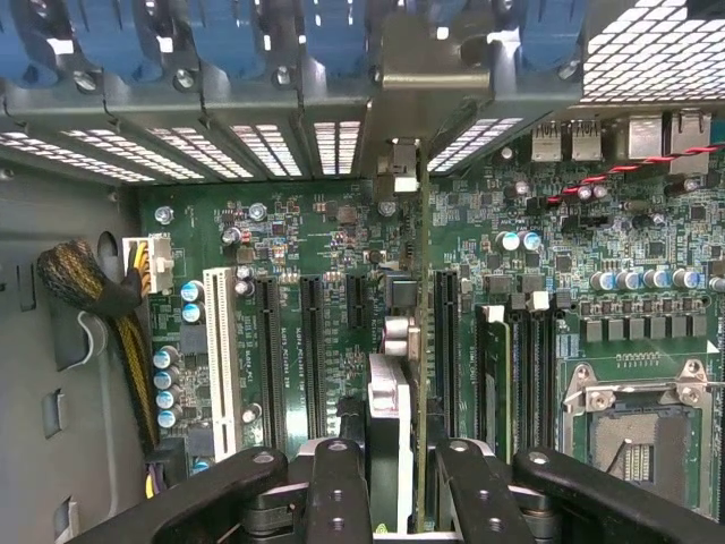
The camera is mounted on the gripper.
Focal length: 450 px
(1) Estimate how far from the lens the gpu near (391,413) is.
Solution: Somewhere near 12.1 centimeters.
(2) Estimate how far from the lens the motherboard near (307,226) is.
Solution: Somewhere near 20.3 centimeters.
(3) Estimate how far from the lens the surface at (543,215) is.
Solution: Somewhere near 20.8 centimeters.
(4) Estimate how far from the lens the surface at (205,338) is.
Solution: Somewhere near 19.8 centimeters.
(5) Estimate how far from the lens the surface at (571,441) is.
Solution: Somewhere near 21.5 centimeters.
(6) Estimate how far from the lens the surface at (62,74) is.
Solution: Somewhere near 8.9 centimeters.
